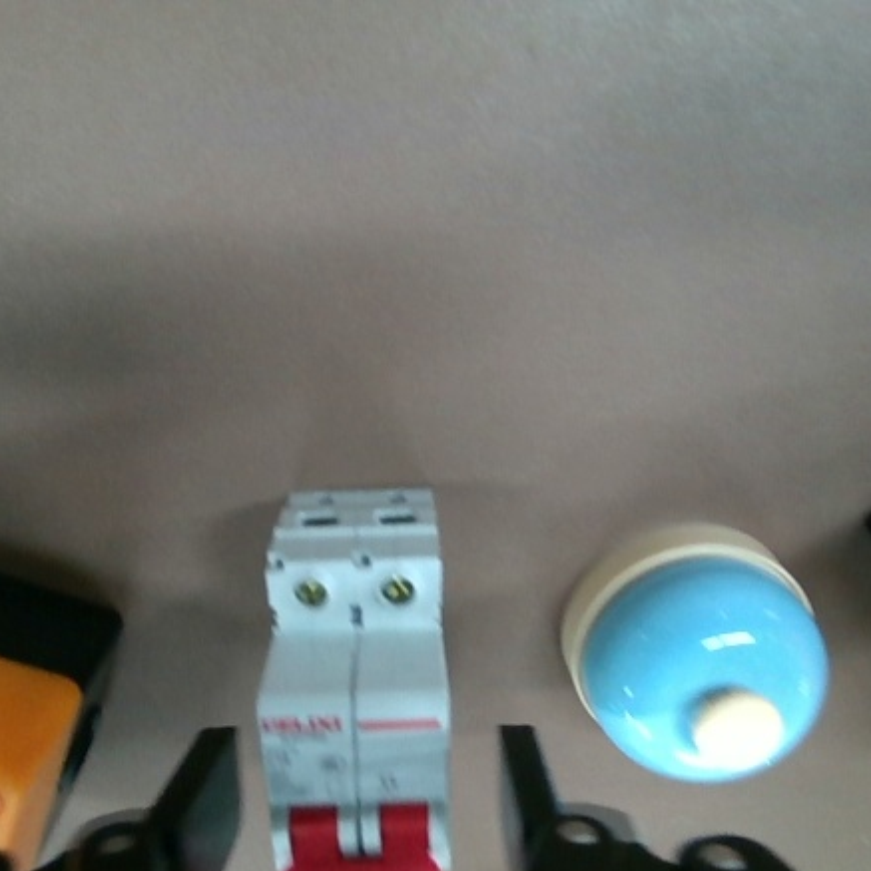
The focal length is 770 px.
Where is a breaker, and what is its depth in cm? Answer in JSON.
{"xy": [357, 698], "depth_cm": 14.7}
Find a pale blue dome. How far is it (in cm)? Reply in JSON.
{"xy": [696, 648], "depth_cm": 17.2}
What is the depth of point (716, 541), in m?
0.195
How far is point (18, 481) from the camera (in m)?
0.190
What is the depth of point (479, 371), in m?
0.181
